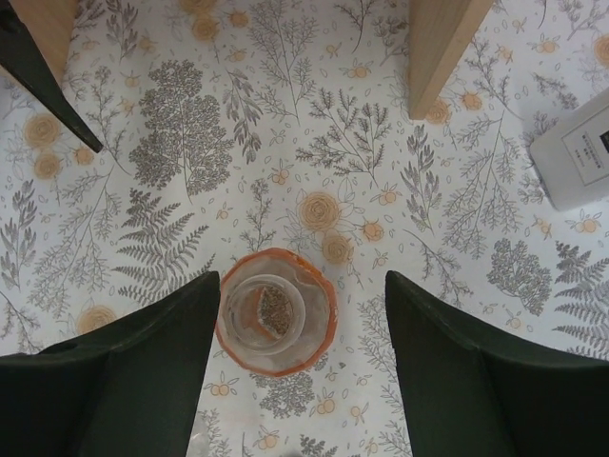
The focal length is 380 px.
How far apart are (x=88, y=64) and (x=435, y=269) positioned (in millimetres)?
423

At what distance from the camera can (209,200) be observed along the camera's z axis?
0.371 m

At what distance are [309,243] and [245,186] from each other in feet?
0.283

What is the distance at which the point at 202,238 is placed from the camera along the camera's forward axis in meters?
0.364

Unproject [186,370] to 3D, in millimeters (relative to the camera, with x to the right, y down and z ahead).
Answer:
(-34, 40, 109)

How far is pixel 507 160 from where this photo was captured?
1.218 ft

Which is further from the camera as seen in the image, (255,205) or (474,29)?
(255,205)

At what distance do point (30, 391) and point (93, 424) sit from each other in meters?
0.018

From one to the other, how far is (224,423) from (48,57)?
399 millimetres

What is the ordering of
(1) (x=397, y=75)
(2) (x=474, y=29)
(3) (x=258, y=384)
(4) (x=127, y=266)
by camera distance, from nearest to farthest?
(2) (x=474, y=29) → (3) (x=258, y=384) → (4) (x=127, y=266) → (1) (x=397, y=75)

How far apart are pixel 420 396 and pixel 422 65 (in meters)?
0.315

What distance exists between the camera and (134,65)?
400mm

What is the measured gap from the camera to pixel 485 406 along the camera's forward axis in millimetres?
66

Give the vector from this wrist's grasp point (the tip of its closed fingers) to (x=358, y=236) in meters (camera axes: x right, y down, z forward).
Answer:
(0.053, -0.015, 0.211)

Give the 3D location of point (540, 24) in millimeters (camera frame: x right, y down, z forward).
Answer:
(253, -224, 398)

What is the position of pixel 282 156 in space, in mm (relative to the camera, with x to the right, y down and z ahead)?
(-23, -77, 377)

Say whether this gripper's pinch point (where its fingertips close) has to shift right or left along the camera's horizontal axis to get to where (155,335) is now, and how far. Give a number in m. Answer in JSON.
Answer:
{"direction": "left", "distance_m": 0.033}

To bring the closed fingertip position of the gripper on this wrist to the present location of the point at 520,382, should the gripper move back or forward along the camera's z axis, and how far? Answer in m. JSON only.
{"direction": "back", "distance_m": 0.094}

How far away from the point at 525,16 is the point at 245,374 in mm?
471

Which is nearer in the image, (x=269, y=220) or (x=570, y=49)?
(x=269, y=220)

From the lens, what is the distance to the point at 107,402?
66 millimetres

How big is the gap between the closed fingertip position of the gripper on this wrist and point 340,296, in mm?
208

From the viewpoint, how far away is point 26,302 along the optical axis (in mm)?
357

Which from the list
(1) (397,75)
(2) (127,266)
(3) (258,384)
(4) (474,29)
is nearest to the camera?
(4) (474,29)

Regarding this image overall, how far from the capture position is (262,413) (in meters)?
0.334

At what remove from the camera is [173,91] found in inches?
15.47
